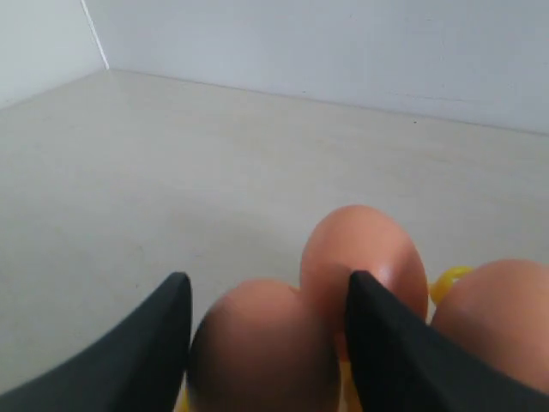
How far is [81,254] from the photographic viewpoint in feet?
0.866

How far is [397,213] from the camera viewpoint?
253 millimetres

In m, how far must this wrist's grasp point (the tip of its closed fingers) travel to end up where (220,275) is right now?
0.113

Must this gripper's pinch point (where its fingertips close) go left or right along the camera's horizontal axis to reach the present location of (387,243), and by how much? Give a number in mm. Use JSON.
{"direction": "right", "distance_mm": 36}

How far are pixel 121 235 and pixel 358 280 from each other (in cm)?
20.6

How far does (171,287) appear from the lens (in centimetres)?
10.3

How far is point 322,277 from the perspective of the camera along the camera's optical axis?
0.423 ft

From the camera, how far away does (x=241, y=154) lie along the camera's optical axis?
34.9cm

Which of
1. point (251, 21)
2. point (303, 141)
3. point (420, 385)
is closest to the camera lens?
point (420, 385)

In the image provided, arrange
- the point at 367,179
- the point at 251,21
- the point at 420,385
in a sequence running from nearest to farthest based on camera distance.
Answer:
the point at 420,385 < the point at 367,179 < the point at 251,21

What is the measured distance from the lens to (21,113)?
0.534 meters

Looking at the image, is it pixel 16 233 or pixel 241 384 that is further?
pixel 16 233

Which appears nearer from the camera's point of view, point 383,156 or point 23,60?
point 383,156

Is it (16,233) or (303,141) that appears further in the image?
(303,141)

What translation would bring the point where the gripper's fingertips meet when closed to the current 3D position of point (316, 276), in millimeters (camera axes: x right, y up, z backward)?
(14, 5, -10)

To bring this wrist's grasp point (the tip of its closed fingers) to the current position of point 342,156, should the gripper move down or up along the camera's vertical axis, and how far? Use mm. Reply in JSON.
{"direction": "up", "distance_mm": 56}

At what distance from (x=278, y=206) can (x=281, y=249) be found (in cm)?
4.4

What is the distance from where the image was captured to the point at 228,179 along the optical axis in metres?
0.317

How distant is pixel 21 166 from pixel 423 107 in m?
0.359

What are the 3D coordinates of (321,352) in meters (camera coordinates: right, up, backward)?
(0.011, -0.039, -0.100)

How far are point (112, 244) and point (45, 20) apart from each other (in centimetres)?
44.2

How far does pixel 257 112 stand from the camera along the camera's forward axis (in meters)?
0.422

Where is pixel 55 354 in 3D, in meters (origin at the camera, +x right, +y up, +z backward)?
(-0.102, -0.078, -0.200)

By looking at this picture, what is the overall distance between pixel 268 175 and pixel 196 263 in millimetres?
98

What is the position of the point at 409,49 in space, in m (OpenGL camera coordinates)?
(0.106, 0.108, -0.331)

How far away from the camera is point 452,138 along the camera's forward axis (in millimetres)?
318

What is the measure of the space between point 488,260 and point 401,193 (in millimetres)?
71
